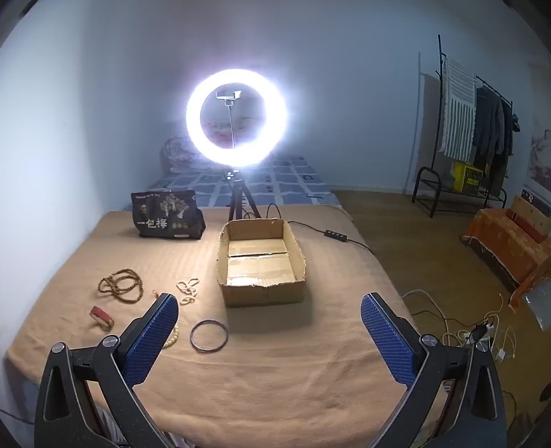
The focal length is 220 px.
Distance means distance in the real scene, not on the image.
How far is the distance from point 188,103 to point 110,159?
0.548 m

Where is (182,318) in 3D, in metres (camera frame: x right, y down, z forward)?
(-0.180, 0.184, 0.369)

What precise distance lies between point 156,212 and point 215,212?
0.234 meters

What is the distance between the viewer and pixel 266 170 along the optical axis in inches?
52.58

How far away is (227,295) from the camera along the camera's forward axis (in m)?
0.381

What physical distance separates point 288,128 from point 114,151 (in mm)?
1342

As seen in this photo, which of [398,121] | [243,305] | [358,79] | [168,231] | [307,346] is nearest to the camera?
[307,346]

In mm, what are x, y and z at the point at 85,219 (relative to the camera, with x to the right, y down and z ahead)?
(-715, -23, 592)

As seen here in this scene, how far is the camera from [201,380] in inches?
10.38

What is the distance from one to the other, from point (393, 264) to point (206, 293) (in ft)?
3.313

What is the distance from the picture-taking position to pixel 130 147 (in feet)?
2.856

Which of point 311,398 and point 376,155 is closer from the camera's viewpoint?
point 311,398

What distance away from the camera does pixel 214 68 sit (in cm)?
135.6

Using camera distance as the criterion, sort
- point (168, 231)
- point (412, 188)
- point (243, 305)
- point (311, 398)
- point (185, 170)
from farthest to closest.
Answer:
point (412, 188) > point (185, 170) > point (168, 231) > point (243, 305) > point (311, 398)

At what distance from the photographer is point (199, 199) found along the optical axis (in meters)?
0.918

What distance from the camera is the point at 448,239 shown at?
4.076 ft

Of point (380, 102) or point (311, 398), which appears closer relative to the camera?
point (311, 398)

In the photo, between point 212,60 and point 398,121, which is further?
point 398,121

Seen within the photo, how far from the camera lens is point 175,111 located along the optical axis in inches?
53.18

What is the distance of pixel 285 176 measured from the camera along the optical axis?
122.6 cm

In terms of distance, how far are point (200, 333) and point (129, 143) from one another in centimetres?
98.8

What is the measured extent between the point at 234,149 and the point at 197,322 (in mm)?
430

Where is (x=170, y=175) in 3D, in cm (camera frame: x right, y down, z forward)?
(-67.0, -31.4, 126.6)
